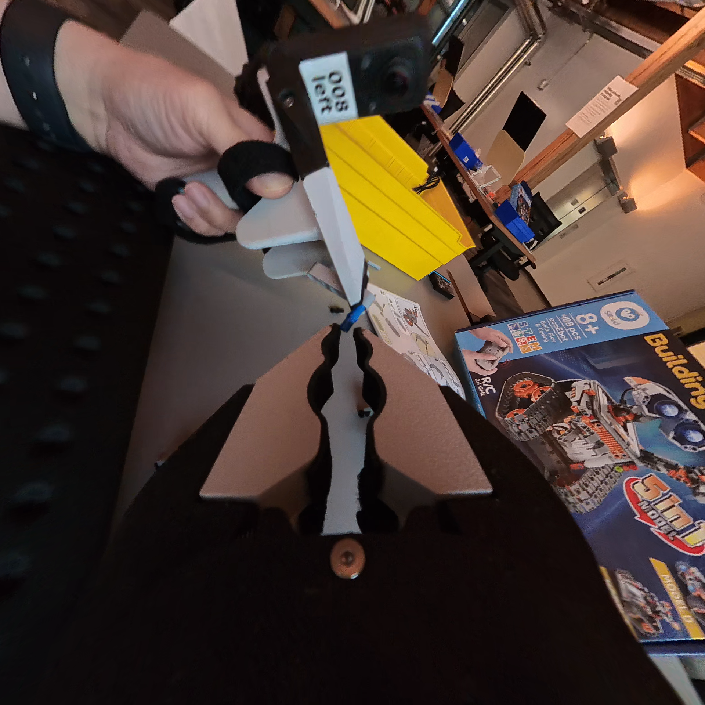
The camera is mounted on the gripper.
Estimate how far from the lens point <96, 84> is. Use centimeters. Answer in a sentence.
From where the picture was taken, point <96, 84> is about 15.3 centimeters away.
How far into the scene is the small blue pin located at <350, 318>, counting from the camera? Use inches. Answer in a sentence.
In this image, the depth of the small blue pin located at <350, 318> is roughly 5.8 inches.
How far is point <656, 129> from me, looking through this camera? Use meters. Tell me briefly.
The depth of point <656, 129> is 4.750 meters.
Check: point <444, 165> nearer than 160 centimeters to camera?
nope
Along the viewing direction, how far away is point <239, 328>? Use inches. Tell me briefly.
Point <239, 328> appears at a camera distance of 8.8 inches.
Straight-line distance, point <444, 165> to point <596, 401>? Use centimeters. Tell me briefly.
Point <444, 165> and point <596, 401> are 287.1 centimeters apart.
